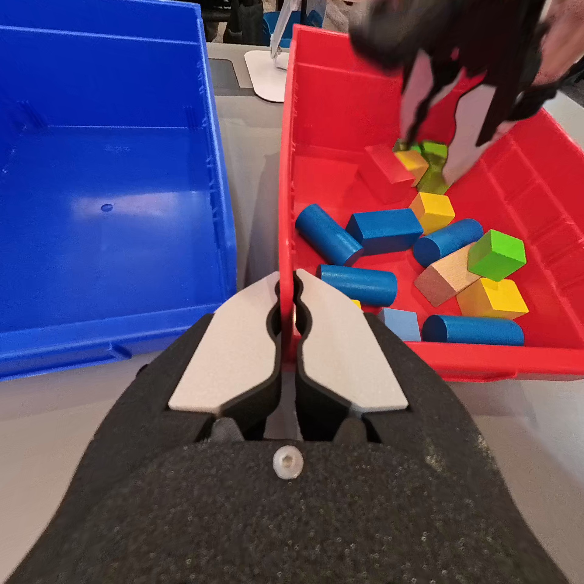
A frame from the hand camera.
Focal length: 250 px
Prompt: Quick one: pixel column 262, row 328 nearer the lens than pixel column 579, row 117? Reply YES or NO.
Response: YES.

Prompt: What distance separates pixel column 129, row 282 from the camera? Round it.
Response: 8 inches.

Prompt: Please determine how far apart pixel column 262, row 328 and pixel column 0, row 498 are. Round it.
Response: 7 inches.

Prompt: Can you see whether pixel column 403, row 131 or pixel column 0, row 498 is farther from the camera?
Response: Pixel column 403, row 131.

